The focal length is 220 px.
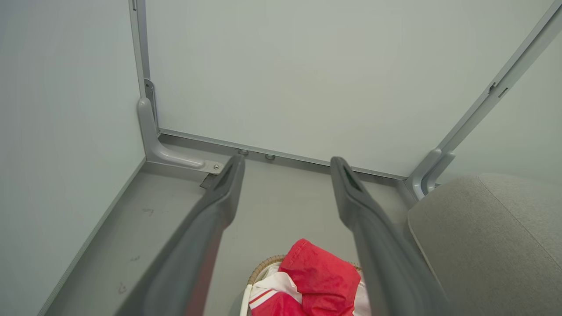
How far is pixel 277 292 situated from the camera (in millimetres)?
371

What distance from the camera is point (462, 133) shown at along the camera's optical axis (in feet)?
2.389

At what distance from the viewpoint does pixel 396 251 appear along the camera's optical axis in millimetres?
60

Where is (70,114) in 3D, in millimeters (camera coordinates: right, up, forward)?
(-307, 53, 294)

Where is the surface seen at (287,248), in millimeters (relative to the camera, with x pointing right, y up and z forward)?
(18, -265, 580)

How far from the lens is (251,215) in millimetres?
630

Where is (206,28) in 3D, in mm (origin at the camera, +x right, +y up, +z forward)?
(-182, 297, 508)

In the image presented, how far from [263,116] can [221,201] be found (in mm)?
605

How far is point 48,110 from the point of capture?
25.7cm

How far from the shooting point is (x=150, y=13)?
48.2 centimetres

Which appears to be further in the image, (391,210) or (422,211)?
(391,210)

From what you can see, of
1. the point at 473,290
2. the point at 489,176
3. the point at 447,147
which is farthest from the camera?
the point at 447,147

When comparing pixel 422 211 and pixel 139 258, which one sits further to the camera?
pixel 422 211

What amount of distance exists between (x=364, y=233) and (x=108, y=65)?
464 millimetres

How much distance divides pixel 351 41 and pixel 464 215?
19.32 inches

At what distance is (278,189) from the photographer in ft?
2.402

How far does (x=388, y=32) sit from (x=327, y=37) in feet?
0.510

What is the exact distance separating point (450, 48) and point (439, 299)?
0.722 metres

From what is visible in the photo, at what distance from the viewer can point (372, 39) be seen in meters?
0.535

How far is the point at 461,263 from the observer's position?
44.1cm

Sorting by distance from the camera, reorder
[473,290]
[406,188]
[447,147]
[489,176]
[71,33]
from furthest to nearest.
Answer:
[406,188]
[447,147]
[489,176]
[473,290]
[71,33]

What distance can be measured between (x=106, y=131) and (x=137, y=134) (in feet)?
0.422

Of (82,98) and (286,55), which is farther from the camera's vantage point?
(286,55)
